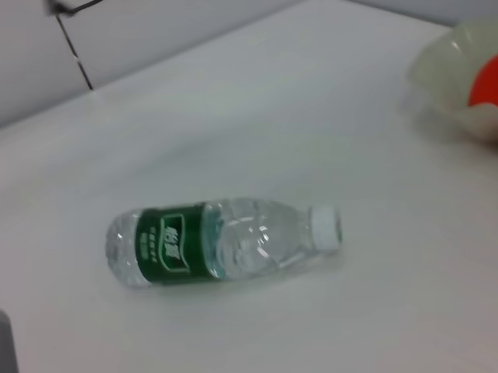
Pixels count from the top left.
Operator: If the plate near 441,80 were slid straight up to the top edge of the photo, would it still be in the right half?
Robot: Yes.
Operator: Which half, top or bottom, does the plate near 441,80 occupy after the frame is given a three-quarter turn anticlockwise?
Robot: Bottom.
